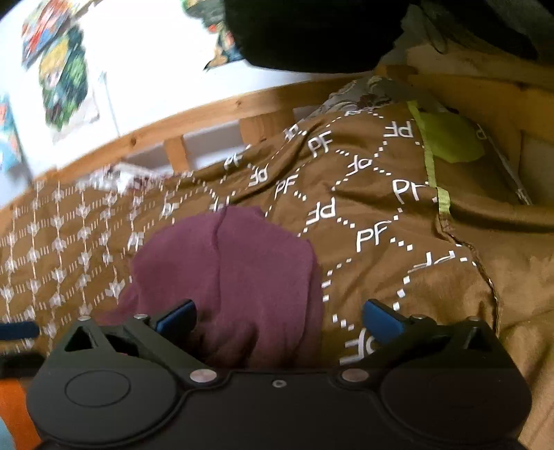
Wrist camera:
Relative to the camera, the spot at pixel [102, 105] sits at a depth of 53.6 cm.
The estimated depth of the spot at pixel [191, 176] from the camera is 40.8 cm.
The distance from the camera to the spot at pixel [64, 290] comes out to 33.7 cm.
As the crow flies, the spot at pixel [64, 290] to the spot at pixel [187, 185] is 30.3 cm.
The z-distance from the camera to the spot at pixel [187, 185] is 41.3 cm.
